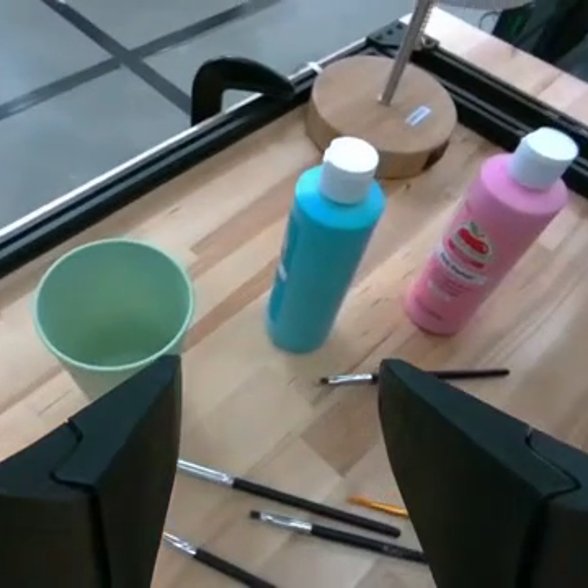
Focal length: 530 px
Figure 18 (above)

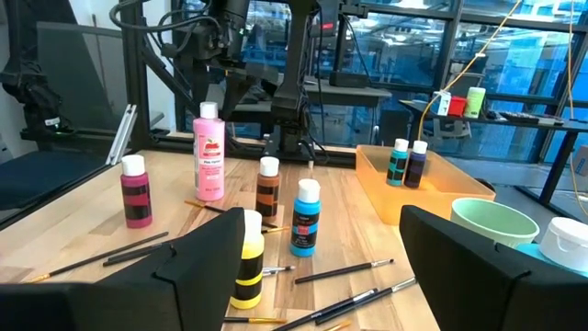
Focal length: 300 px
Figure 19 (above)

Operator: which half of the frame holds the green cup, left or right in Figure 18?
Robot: left
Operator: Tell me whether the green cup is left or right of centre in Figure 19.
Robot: right
